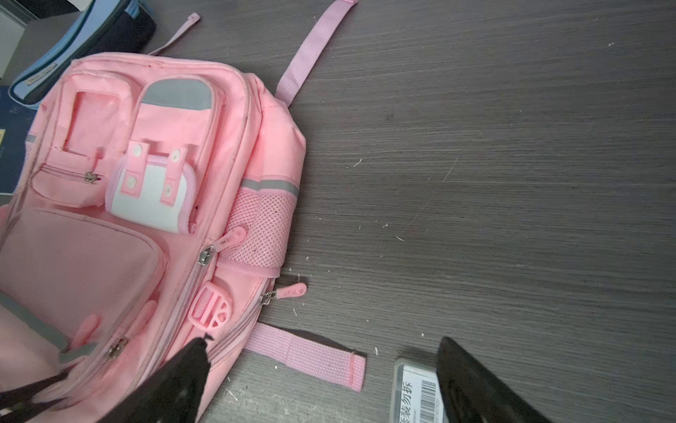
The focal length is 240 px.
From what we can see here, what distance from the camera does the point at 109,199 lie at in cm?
24.5

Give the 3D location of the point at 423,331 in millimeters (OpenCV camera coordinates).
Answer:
(85, 97, 206)

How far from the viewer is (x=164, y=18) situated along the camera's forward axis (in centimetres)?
44.3

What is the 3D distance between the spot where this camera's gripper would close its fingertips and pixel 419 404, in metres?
0.153

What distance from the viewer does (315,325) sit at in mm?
230

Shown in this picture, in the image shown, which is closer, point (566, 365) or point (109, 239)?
point (566, 365)

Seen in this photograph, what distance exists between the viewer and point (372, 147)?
262mm

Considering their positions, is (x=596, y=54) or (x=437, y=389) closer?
(x=437, y=389)

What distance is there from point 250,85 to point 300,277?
0.629 feet

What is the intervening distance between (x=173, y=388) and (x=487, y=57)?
35.3cm

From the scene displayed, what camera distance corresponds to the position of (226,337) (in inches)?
8.23

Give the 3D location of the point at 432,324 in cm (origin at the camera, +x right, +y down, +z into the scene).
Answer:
(9.3, 9.1, 20.5)

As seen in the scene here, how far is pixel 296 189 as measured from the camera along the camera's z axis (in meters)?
0.230

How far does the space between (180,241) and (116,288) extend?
0.061m

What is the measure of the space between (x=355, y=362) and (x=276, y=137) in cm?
21.0

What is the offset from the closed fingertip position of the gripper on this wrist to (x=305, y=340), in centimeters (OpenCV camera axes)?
(-1.9, 6.5, 13.4)

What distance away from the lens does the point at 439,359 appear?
9.2 centimetres

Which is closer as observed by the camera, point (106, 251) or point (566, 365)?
point (566, 365)

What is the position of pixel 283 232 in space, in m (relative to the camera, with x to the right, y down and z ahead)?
(-0.039, 0.018, 0.220)

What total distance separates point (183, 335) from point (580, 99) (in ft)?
1.349

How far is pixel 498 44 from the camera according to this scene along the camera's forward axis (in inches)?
10.09

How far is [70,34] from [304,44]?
38.1 centimetres

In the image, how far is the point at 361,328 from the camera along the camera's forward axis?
21.9 cm

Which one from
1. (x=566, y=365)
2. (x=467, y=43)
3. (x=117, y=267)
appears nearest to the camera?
(x=566, y=365)

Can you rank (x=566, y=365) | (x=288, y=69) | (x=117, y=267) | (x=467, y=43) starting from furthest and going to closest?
1. (x=288, y=69)
2. (x=467, y=43)
3. (x=117, y=267)
4. (x=566, y=365)

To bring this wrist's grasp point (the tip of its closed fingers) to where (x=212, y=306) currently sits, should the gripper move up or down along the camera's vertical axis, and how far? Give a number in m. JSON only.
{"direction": "down", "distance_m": 0.027}

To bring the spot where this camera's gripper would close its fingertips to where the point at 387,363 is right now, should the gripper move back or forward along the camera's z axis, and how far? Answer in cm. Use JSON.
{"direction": "forward", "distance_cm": 11.2}
